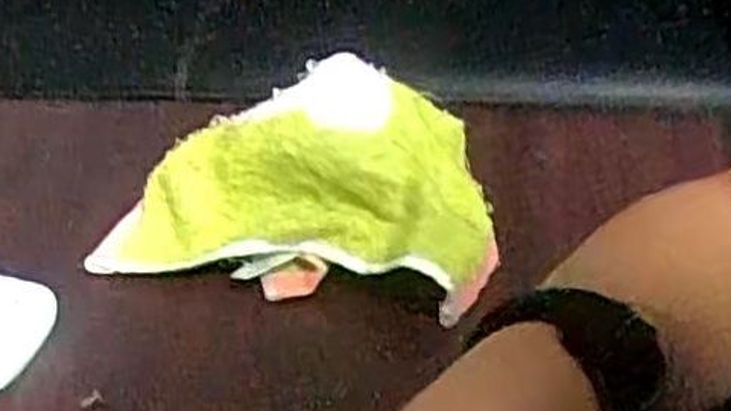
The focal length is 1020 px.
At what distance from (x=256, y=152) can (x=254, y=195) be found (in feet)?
0.075

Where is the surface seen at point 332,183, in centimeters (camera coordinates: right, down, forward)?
(-1.7, -1.1, 52.1)

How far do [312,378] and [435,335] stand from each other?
68 millimetres

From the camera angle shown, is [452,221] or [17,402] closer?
[17,402]

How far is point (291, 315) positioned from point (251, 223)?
5.5cm

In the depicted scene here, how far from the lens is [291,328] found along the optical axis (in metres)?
0.513

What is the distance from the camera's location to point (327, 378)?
1.656ft

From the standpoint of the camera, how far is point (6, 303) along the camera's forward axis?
1.720ft

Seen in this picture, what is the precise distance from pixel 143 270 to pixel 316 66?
0.144 m

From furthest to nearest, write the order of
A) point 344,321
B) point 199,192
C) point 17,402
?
point 199,192 → point 344,321 → point 17,402

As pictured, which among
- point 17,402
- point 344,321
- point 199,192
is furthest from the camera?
point 199,192

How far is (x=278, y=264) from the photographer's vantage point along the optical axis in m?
0.521

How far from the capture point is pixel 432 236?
0.497 metres

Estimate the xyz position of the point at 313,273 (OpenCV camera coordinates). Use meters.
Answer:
(-0.026, 0.034, 0.516)

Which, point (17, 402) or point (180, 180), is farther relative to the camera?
point (180, 180)

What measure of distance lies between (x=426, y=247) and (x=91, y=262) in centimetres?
18.9

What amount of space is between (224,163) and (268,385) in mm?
125

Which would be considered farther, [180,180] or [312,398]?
[180,180]

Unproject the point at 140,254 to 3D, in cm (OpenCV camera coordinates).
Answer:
(-12.1, 2.7, 54.0)

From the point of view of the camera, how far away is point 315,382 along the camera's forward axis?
0.508 meters

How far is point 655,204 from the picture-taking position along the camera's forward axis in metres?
0.402

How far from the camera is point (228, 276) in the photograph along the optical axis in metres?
0.522

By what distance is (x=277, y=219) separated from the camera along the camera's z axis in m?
0.526
